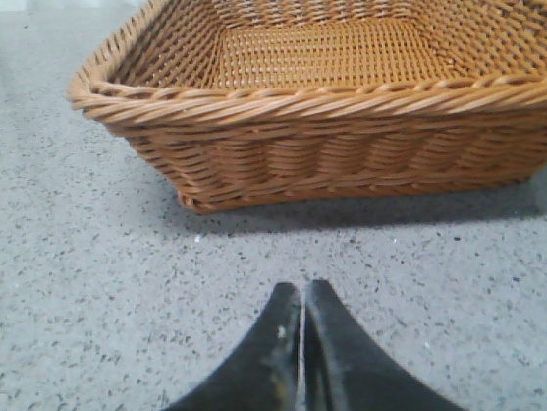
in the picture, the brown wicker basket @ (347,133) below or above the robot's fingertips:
above
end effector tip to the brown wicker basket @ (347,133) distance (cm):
10
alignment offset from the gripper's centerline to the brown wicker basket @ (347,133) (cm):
2 right / 3 up
